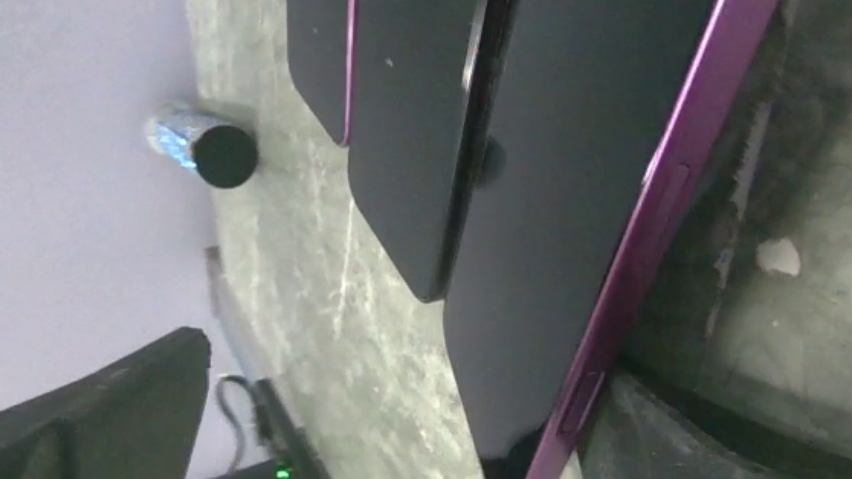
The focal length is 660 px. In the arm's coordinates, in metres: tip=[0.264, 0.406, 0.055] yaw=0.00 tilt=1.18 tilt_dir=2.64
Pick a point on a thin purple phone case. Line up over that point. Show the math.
Thin purple phone case: pixel (727, 49)
Where the gripper would land: (491, 316)
Gap right in the image ≈ 0.056 m
Gap up in the image ≈ 0.068 m
Image right, in the arm's axes = (cos(yaw), sin(yaw)) = (cos(0.00), sin(0.00)) = (1.000, 0.000)
Image up, in the arm's axes = (-sin(yaw), cos(yaw)) = (0.000, 1.000)
Move = gap right × image right + gap up × image up = 0.056 × (1.000, 0.000) + 0.068 × (0.000, 1.000) = (0.056, 0.068) m
Target = tip + move = (0.264, 0.406) + (0.056, 0.068) = (0.320, 0.474) m
Length of the move = √(0.056² + 0.068²) = 0.088 m
Lined up already (within 0.02 m)? 0.088 ≥ 0.02, so no
